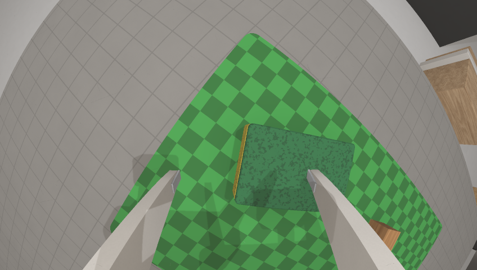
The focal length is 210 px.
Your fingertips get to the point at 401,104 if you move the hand 0.222 m right, 0.026 m up and 0.122 m forward.
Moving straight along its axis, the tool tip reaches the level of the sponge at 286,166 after 0.045 m.
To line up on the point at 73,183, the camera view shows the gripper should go down.
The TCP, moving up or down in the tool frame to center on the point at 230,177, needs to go 0.044 m down.
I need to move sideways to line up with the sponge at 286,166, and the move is 0.037 m right.
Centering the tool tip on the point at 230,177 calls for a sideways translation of 0.013 m left.
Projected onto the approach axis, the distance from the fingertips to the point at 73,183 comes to 0.041 m.
